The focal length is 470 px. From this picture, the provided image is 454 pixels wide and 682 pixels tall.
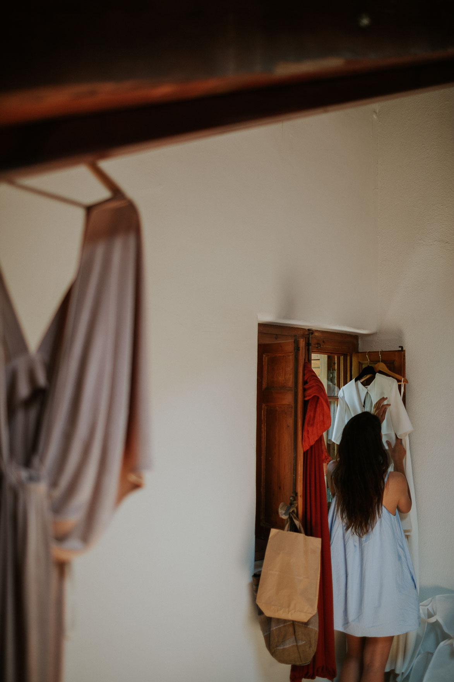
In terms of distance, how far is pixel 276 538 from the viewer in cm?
224

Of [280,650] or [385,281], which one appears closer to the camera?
[280,650]

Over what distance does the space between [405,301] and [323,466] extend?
1235 mm

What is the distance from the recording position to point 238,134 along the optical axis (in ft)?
7.94

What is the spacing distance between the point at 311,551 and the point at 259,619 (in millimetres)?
424

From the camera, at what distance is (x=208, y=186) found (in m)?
2.27

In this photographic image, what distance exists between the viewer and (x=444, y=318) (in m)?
2.86

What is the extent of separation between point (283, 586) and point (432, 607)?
1103 mm

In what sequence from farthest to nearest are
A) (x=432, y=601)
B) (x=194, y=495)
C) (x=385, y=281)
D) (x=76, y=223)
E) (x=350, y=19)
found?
(x=385, y=281) > (x=432, y=601) > (x=194, y=495) > (x=76, y=223) > (x=350, y=19)

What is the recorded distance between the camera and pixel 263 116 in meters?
0.72

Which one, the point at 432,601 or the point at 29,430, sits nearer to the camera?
the point at 29,430

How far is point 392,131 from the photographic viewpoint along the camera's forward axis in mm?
3201

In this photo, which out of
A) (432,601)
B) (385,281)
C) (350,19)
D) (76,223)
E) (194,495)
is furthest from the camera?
(385,281)

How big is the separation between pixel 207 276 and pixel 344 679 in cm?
225

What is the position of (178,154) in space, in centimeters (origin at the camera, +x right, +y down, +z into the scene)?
(-22, -86, 216)

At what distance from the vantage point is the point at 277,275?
2.55m

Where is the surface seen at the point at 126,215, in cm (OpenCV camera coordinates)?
(-18, -23, 85)

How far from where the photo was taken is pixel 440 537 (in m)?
2.79

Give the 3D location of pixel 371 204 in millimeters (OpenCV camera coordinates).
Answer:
(981, -925, 3193)

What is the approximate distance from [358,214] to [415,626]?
241 cm

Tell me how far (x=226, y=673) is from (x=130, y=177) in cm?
231

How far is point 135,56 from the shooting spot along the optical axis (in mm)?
575

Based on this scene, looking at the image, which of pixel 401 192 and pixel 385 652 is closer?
pixel 385 652
